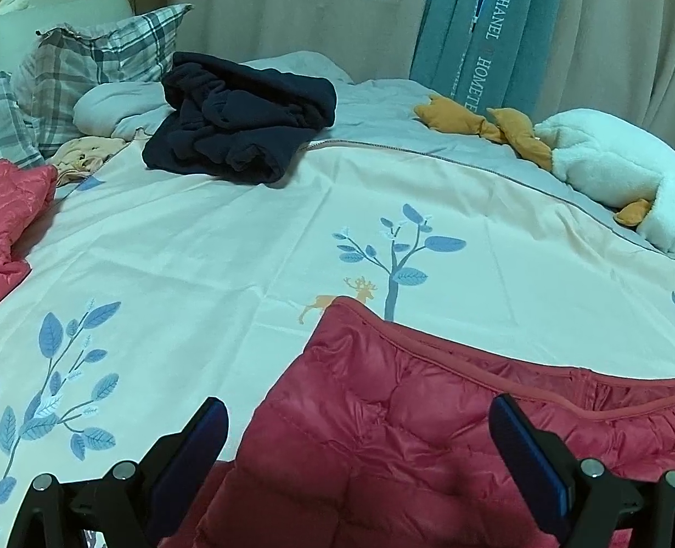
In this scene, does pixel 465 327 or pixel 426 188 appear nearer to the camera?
pixel 465 327

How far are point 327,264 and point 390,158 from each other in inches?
9.18

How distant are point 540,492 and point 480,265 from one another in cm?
35.8

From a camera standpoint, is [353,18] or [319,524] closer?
[319,524]

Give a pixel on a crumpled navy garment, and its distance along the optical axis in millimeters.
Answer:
[243,114], 442 millimeters

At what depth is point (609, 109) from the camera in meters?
0.83

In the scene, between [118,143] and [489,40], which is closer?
[118,143]

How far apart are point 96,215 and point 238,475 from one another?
1.394ft

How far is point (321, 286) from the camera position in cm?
32.4

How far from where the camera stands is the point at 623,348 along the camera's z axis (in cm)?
30.2

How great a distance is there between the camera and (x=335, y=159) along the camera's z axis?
0.50m

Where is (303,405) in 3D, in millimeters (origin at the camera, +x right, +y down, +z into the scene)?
(-16, 59, 145)

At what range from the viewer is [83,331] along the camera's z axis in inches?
9.46

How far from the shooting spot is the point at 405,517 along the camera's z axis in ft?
0.36

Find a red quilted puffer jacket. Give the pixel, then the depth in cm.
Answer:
(418, 459), 13.4 cm

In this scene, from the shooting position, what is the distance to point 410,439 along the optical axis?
5.58 inches

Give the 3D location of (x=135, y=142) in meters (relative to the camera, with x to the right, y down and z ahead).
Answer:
(-0.380, -0.255, 0.521)

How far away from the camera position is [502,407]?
94mm

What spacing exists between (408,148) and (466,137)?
0.911ft
